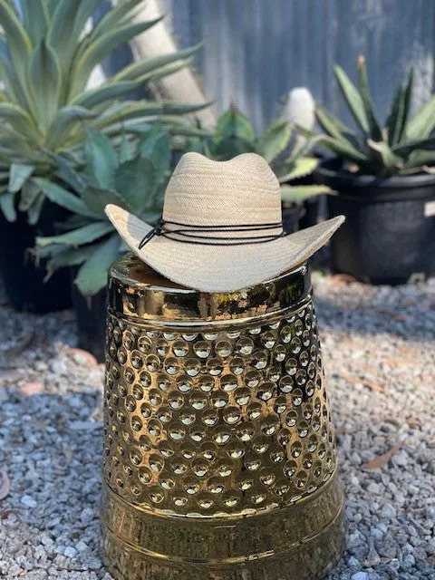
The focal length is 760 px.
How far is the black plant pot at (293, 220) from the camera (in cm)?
357.7
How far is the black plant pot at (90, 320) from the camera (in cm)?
319.6
